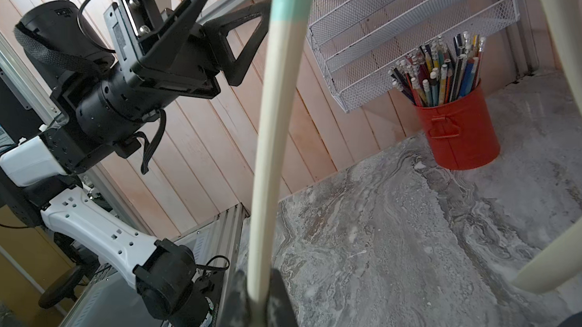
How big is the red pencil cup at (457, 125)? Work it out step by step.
Physical span ≈ 11.1 cm
Opposite edges: (449, 102), (472, 168)
Span in the image = √((472 − 449)² + (168 − 102)²) = 70 px
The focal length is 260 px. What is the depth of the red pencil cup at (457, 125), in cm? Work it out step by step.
Depth = focal length × physical span / span in the image = 260 × 11.1 / 70 = 41.2 cm
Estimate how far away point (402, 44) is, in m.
0.55
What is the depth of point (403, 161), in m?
0.52
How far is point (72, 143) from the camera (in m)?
0.28
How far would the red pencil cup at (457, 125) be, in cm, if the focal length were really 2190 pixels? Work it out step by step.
Depth = focal length × physical span / span in the image = 2190 × 11.1 / 70 = 347.3 cm
